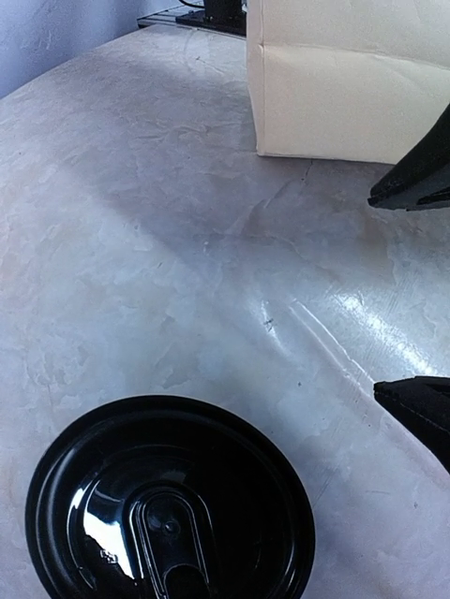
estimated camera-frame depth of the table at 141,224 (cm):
21.4
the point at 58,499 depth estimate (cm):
7.8
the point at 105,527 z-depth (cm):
8.4
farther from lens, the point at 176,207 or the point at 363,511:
point at 176,207
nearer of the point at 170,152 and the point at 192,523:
point at 192,523
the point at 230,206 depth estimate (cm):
21.6
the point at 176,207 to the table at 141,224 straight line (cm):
2.6
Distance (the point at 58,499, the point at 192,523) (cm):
4.6
